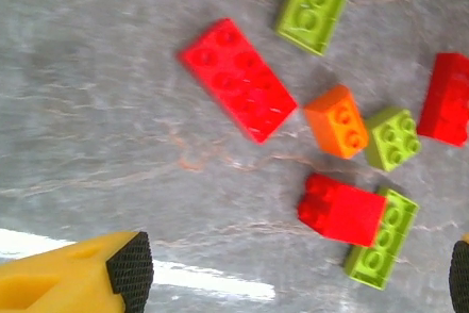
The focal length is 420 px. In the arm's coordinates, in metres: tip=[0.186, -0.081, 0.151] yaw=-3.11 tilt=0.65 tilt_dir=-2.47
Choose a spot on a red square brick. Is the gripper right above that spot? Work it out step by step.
Red square brick: at (341, 210)
Spot straight below the gripper: (158, 145)
Offset right in the picture ≈ 0.095 m
Offset up in the picture ≈ -0.043 m
Picture right, in the arm's axes = (cos(yaw), sin(yaw)) = (cos(-3.11), sin(-3.11)) = (-1.000, -0.032)
Picture up, in the arm's axes = (-sin(yaw), cos(yaw)) = (0.032, -1.000)
Move = offset right × picture right + offset up × picture up = 0.095 × (-1.000, -0.032) + (-0.043) × (0.032, -1.000) = (-0.096, 0.040) m
New position = tip + move = (0.186, -0.081) + (-0.096, 0.040) = (0.090, -0.041) m
Distance to move = √((-0.096)² + 0.040²) = 0.104 m
Lined up (within 0.02 m)? 0.104 ≥ 0.02, so no
